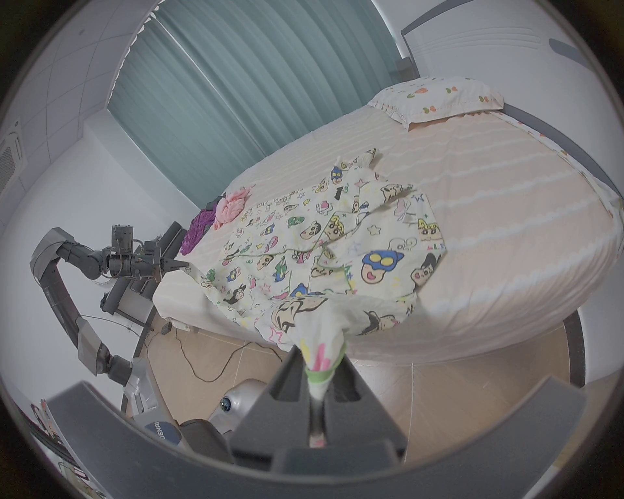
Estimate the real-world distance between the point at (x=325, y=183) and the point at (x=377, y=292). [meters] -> 0.346m
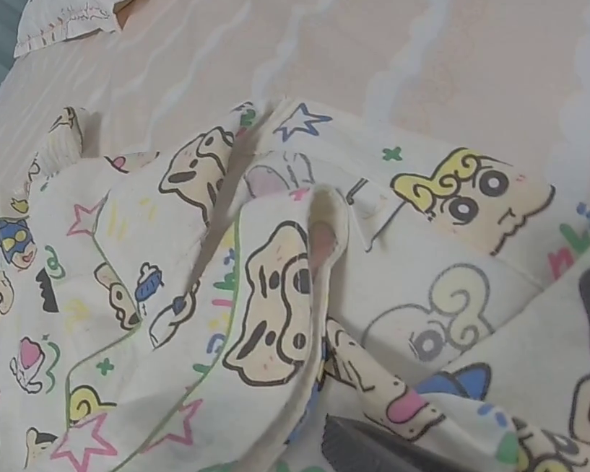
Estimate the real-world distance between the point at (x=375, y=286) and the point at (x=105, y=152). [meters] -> 0.227m
